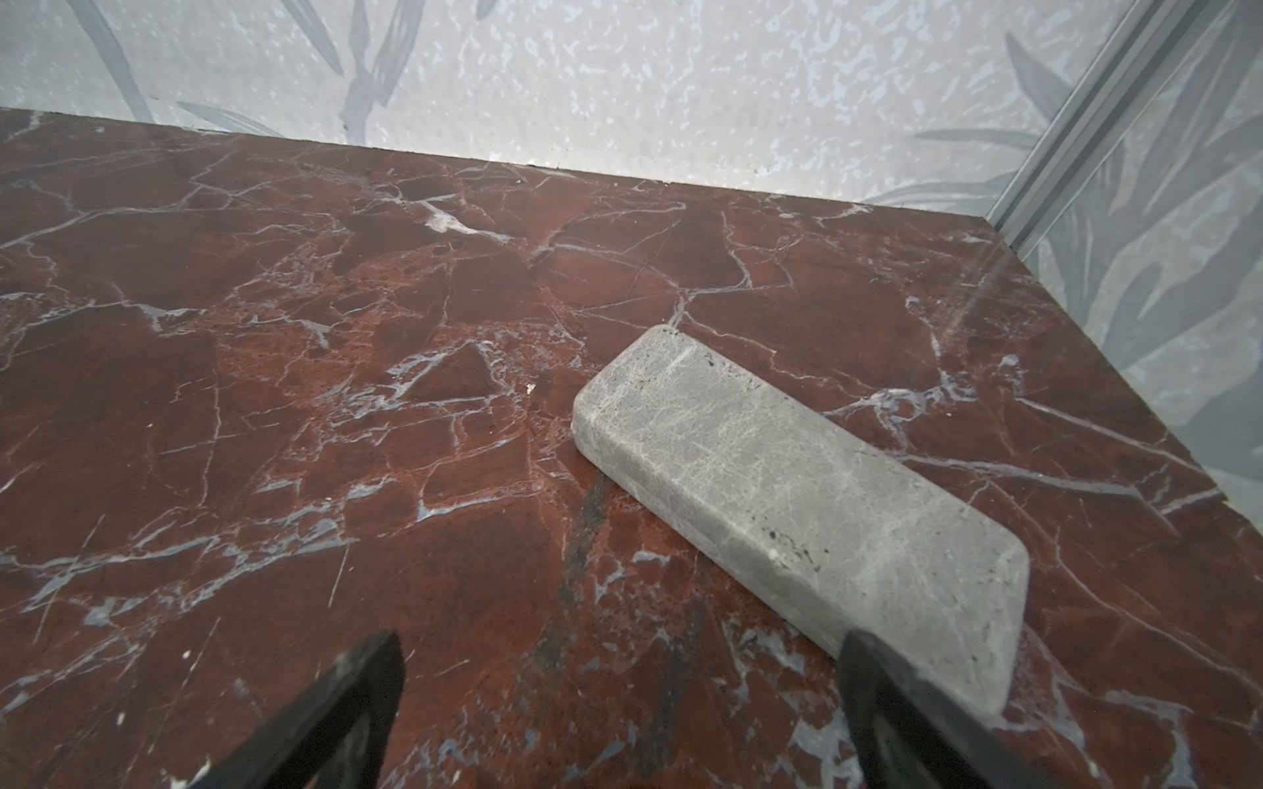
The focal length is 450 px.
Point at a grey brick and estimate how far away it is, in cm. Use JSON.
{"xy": [787, 492], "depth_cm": 15.9}
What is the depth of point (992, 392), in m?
0.249
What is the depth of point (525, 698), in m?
0.144
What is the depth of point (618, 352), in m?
0.248
